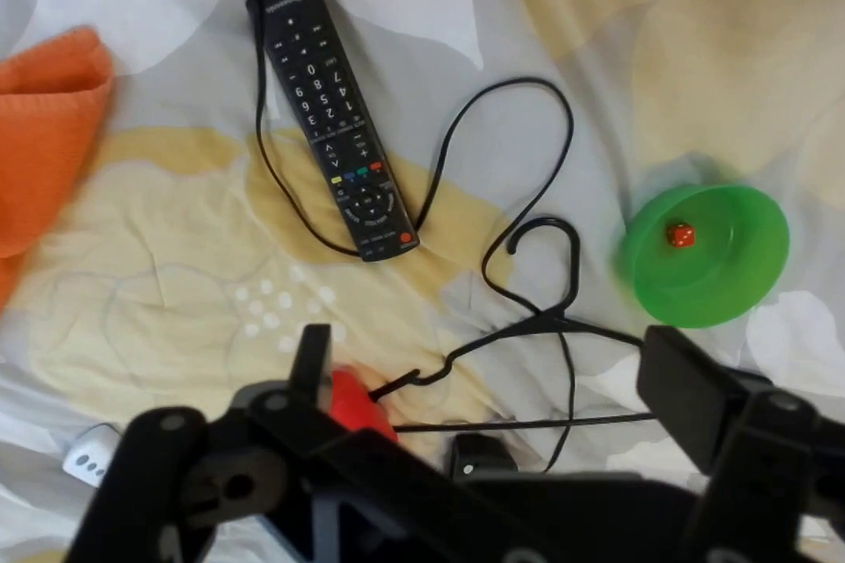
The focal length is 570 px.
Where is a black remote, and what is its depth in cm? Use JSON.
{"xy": [303, 48], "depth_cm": 38.5}
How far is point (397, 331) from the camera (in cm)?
51.0
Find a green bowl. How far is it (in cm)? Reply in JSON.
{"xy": [700, 282], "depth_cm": 48.3}
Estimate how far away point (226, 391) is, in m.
0.543
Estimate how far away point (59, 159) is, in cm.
40.6
